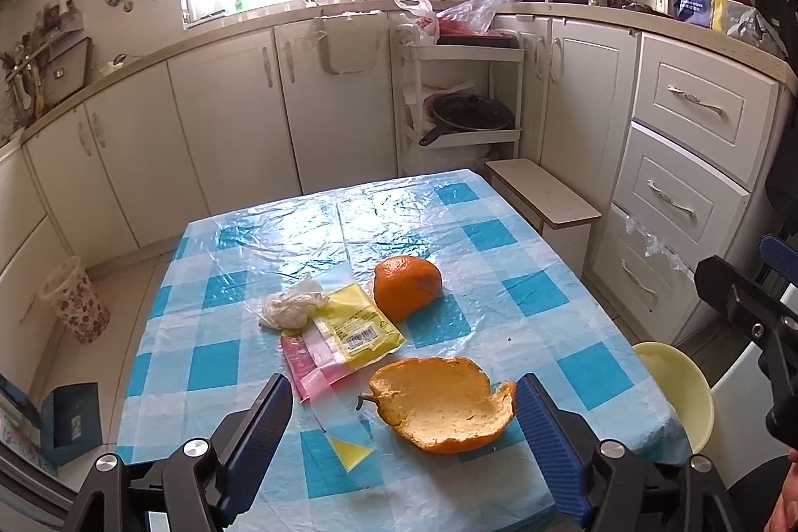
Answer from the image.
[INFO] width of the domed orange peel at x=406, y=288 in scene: 7.1 centimeters
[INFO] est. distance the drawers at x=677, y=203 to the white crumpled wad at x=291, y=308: 73.2 centimeters
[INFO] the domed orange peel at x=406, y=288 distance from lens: 32.6 centimeters
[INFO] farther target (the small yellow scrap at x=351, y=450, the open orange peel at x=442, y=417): the open orange peel
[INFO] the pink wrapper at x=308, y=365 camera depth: 28.4 centimeters
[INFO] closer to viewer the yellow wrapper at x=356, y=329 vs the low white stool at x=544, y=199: the yellow wrapper
